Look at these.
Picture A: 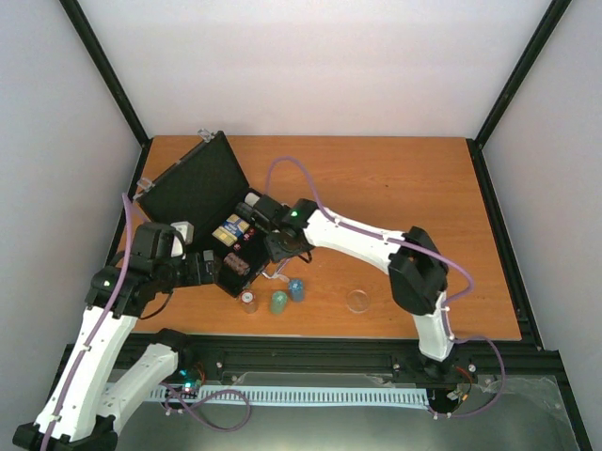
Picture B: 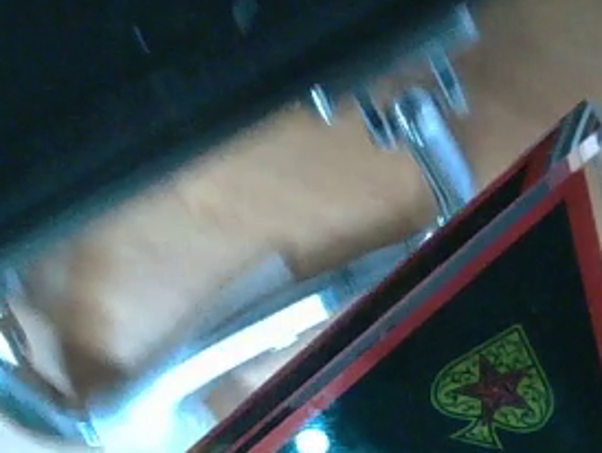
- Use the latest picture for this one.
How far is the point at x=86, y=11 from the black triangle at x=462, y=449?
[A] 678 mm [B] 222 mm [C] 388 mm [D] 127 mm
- D
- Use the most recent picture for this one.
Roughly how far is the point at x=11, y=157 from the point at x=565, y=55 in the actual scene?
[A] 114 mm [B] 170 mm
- A
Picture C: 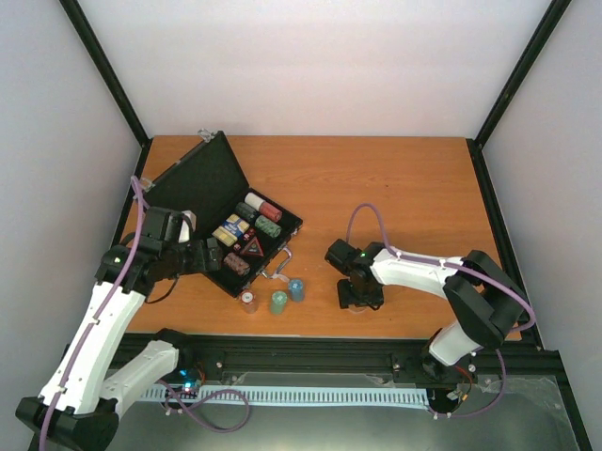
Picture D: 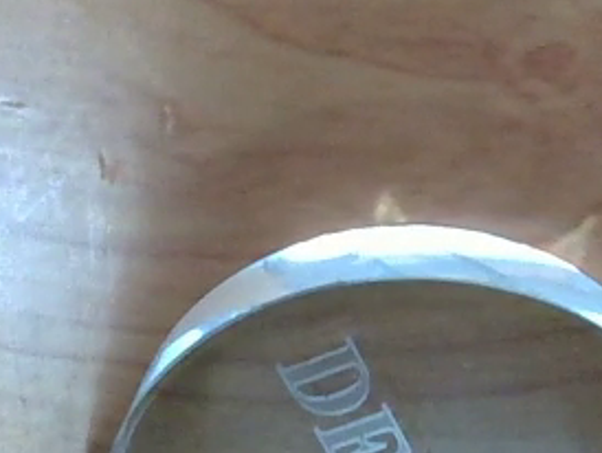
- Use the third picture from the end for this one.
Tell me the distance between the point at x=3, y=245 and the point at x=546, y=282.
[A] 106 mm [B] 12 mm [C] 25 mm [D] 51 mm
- A
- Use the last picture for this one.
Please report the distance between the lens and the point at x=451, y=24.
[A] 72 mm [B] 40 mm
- A
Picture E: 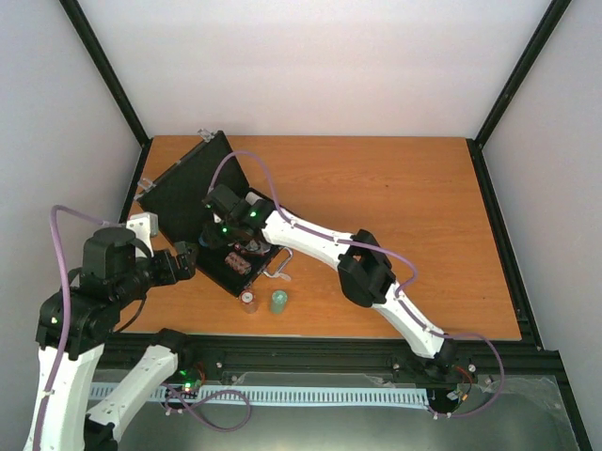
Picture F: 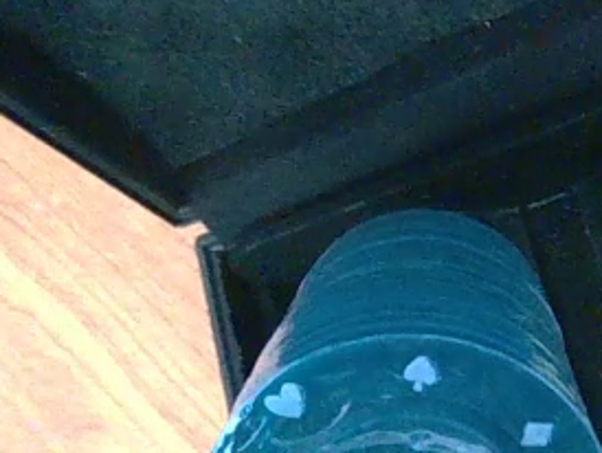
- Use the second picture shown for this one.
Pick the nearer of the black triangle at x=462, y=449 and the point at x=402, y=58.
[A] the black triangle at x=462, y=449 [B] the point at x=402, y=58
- A
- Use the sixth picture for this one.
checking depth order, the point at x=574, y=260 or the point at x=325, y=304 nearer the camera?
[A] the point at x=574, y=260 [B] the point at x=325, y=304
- B
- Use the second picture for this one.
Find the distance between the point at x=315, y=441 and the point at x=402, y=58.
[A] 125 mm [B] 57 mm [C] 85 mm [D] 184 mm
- C
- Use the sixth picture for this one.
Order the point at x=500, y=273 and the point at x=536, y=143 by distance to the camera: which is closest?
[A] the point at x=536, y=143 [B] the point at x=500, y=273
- B
